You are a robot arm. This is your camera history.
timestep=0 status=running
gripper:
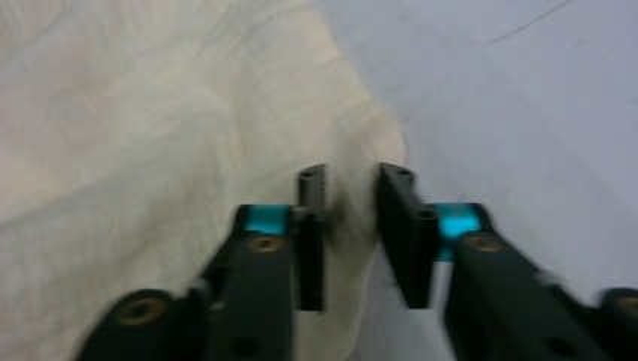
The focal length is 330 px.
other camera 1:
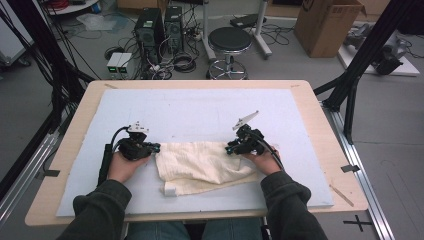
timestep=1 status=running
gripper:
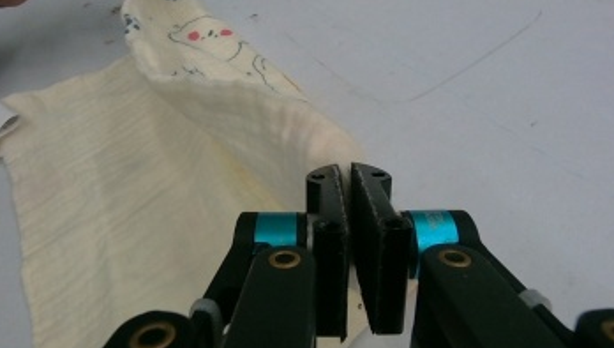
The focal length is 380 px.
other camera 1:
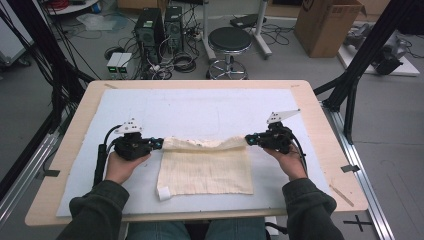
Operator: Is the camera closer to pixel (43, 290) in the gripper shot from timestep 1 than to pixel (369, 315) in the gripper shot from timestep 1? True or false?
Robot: false
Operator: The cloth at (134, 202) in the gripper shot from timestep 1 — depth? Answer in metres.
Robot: ~0.221 m
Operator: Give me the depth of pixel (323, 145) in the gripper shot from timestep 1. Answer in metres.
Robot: ~0.146 m
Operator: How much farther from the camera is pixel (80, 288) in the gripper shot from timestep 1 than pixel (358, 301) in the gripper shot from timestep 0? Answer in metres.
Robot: 0.103 m
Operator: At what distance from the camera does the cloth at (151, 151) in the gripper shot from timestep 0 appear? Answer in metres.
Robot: ~0.125 m
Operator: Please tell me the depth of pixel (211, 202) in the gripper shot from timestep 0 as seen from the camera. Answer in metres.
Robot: ~0.111 m
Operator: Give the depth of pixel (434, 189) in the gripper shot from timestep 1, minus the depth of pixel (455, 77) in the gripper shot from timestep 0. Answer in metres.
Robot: 0.058 m
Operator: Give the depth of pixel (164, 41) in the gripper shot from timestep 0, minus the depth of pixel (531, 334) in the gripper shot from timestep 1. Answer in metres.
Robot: 0.110 m
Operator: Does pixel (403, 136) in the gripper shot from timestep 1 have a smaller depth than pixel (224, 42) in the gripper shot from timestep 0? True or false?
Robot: false
